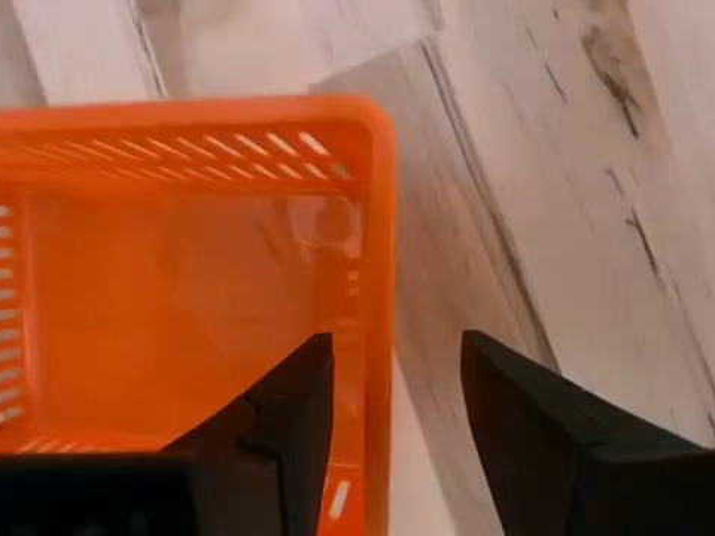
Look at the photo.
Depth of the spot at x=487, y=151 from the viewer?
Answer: That's 0.135 metres.
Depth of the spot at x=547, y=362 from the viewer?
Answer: That's 0.138 metres.
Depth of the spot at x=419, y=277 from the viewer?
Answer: That's 0.143 metres.
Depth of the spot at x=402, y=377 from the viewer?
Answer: That's 0.147 metres.
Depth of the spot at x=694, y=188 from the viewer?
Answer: That's 0.126 metres.
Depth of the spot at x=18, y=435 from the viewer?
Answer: That's 0.167 metres.
